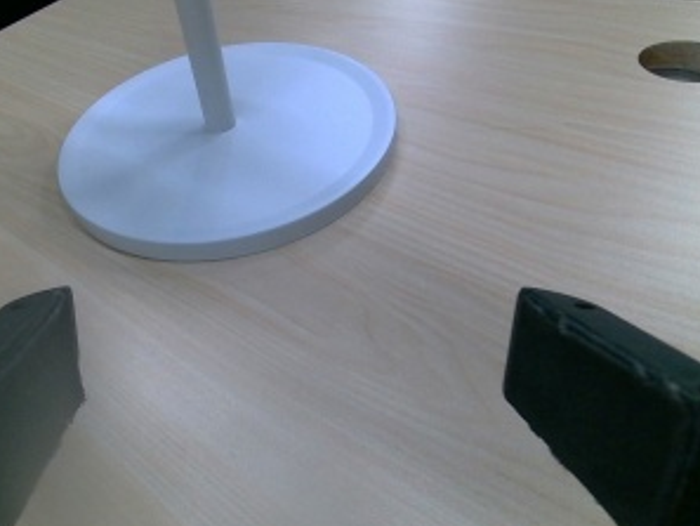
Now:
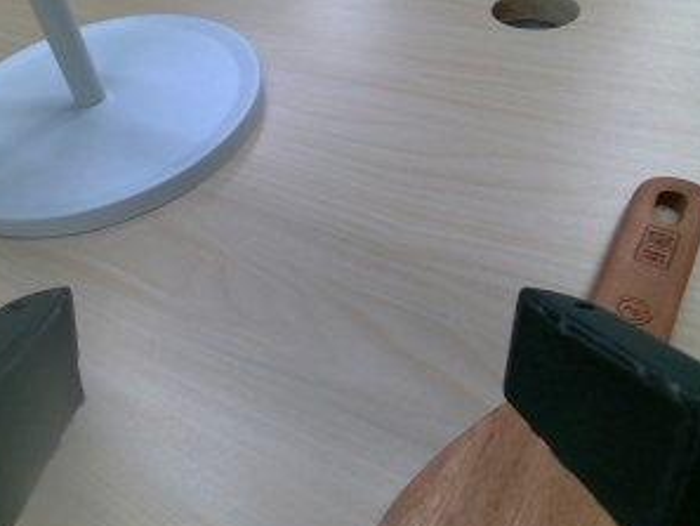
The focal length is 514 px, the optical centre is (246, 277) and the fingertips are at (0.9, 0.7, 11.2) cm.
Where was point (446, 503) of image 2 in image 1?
out of view
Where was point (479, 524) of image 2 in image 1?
out of view
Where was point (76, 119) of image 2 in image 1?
[208, 143]
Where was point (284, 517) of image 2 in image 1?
out of view
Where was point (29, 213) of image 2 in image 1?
[164, 236]
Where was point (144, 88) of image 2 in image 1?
[276, 117]
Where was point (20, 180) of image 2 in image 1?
[154, 201]
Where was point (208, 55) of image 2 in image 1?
[342, 91]
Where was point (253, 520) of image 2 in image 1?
out of view
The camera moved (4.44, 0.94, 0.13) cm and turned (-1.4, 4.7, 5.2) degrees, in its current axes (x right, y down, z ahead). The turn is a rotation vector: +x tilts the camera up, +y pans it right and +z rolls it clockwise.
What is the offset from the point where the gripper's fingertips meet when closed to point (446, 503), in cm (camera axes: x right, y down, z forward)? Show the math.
In image 1: out of view, so can't triangulate
Depth by eye: about 14.6 cm
Right of the camera = (x - centre x) * depth / focal length = (446 - 246) * 14.6 / 514 = 5.7 cm
Down from the camera = (y - centre y) * depth / focal length = (503 - 277) * 14.6 / 514 = 6.4 cm
Offset = (right, down, depth) - fingertips = (5.7, 6.4, 14.6) - (0.9, 0.7, 11.2) = (4.8, 5.7, 3.4) cm
Is that point where the fingertips would close? no
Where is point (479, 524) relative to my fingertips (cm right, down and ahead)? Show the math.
In image 1: out of view, so can't triangulate
Depth by eye: about 14.1 cm
Right of the camera = (x - centre x) * depth / focal length = (479 - 246) * 14.1 / 514 = 6.4 cm
Down from the camera = (y - centre y) * depth / focal length = (524 - 277) * 14.1 / 514 = 6.8 cm
Offset = (right, down, depth) - fingertips = (6.4, 6.8, 14.1) - (0.9, 0.7, 11.2) = (5.5, 6.1, 2.9) cm
Is that point where the fingertips would close? no
